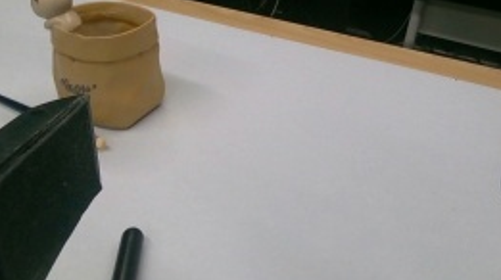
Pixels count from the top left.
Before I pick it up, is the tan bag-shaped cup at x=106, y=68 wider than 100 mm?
No
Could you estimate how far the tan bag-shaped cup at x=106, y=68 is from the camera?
288 mm
